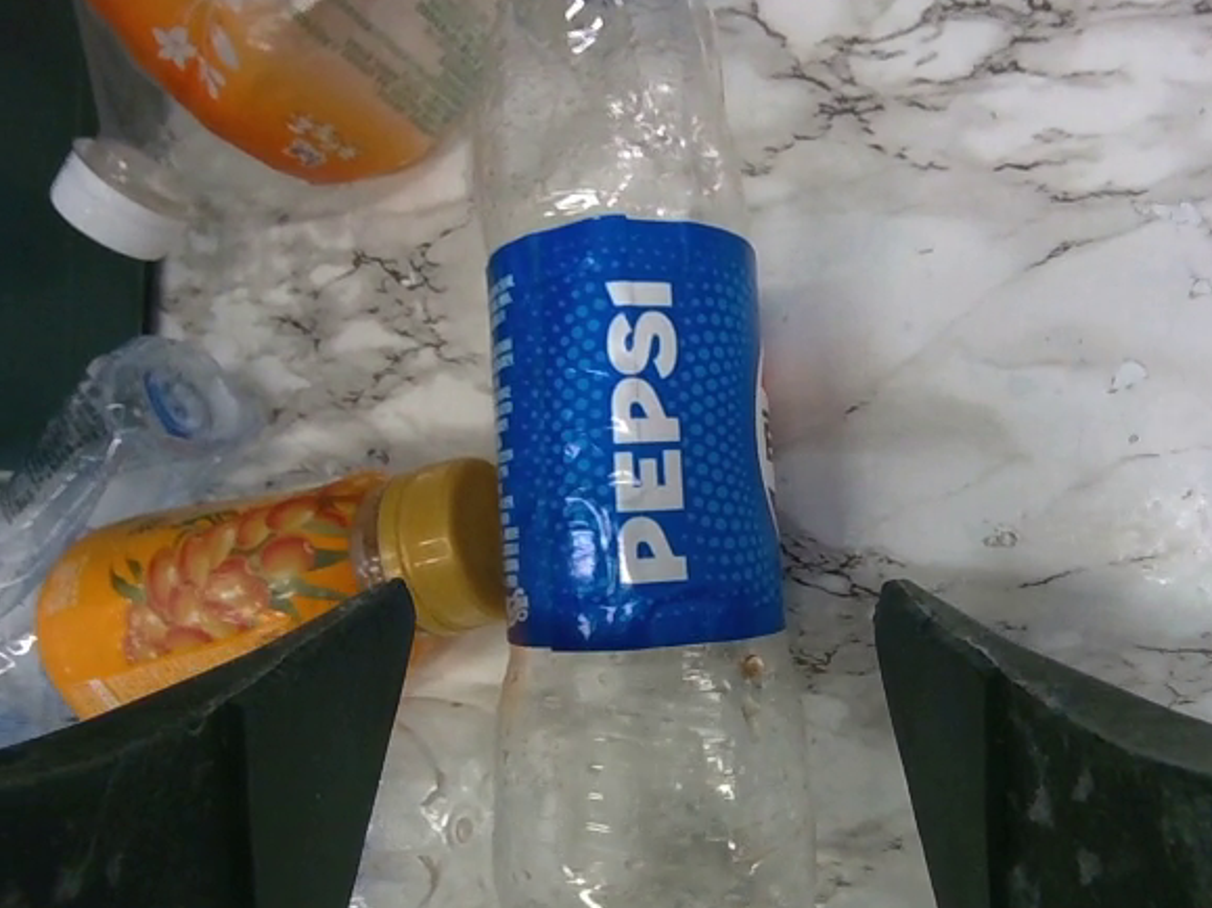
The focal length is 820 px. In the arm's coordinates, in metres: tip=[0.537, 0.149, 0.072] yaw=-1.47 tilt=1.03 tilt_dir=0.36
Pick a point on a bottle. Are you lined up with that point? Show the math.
Bottle: at (654, 831)
Spot straight below the gripper: (640, 601)
Error right in the picture ≈ 0.002 m
Error up in the picture ≈ -0.041 m
Picture right, in the arm's axes = (cos(yaw), sin(yaw)) = (cos(-1.47), sin(-1.47)) = (0.101, -0.995)
Picture up, in the arm's axes = (-sin(yaw), cos(yaw)) = (0.995, 0.101)
Move = error right × picture right + error up × picture up = 0.002 × (0.101, -0.995) + (-0.041) × (0.995, 0.101) = (-0.041, -0.006) m
Target = tip + move = (0.537, 0.149) + (-0.041, -0.006) = (0.496, 0.143) m
Distance to move = √((-0.041)² + (-0.006)²) = 0.041 m
Lined up (within 0.02 m)? 0.041 ≥ 0.02, so no
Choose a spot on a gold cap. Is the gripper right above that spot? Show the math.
Gold cap: at (440, 534)
Spot straight below the gripper: (640, 601)
Error right in the picture ≈ -0.051 m
Error up in the picture ≈ 0.014 m
Picture right, in the arm's axes = (cos(yaw), sin(yaw)) = (cos(-1.47), sin(-1.47)) = (0.101, -0.995)
Picture up, in the arm's axes = (-sin(yaw), cos(yaw)) = (0.995, 0.101)
Move = error right × picture right + error up × picture up = -0.051 × (0.101, -0.995) + 0.014 × (0.995, 0.101) = (0.009, 0.052) m
Target = tip + move = (0.537, 0.149) + (0.009, 0.052) = (0.546, 0.201) m
Distance to move = √(0.009² + 0.052²) = 0.053 m
Lined up (within 0.02 m)? 0.053 ≥ 0.02, so no
